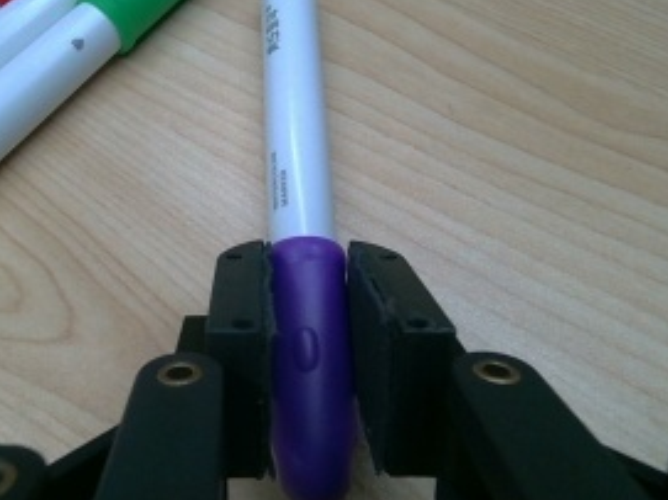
the surface at (119, 6) distance from lens:
5.2 in
the surface at (334, 28) distance to camera:
6.2 in
depth of the surface at (279, 387):
3.3 in
estimated depth of the surface at (292, 213):
3.8 in
3D distance between the surface at (279, 387) and the surface at (292, 213):
1.2 in
depth reading for the surface at (304, 28):
5.0 in
real distance the surface at (119, 6) to the surface at (304, 28):
1.9 in
the surface at (533, 336) camera distance:
4.8 in
